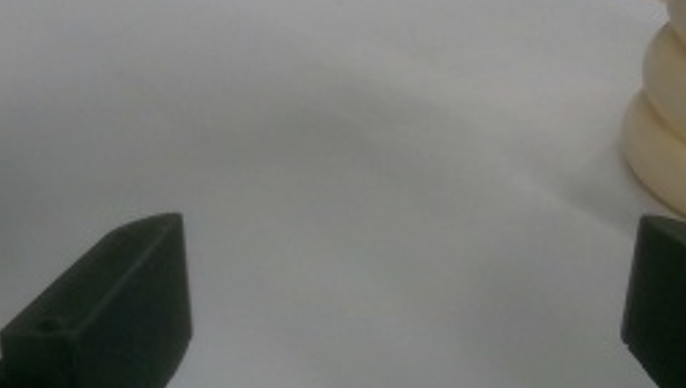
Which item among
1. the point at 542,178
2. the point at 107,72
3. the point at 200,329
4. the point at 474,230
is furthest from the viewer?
the point at 107,72

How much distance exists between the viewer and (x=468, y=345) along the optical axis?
8.25 inches

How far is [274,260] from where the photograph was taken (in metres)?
0.24

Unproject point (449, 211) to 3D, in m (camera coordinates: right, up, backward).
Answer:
(0.047, -0.008, -0.260)

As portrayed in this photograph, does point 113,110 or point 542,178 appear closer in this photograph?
point 542,178

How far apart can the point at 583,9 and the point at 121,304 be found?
410mm

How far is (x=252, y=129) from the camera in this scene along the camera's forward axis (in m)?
0.30

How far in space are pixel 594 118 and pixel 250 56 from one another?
0.654 feet

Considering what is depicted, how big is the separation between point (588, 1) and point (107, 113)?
1.073ft

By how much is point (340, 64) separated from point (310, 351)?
19.6cm

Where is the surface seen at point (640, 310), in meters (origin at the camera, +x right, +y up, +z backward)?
(0.052, -0.020, -0.102)

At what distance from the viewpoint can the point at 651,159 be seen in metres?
0.25

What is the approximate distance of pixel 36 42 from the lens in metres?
0.37

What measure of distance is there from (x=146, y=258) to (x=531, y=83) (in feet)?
0.98

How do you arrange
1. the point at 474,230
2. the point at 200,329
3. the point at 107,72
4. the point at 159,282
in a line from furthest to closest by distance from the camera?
the point at 107,72 > the point at 474,230 > the point at 200,329 > the point at 159,282

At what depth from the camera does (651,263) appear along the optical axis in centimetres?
9.6

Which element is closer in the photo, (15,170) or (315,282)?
(315,282)

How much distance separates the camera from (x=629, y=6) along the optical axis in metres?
0.41

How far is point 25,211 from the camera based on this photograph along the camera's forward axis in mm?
262

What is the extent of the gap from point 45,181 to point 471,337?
0.20m

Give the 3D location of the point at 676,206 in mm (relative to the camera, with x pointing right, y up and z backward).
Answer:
(142, -5, -249)

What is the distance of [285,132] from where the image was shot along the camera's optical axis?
11.95 inches

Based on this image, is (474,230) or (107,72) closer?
(474,230)
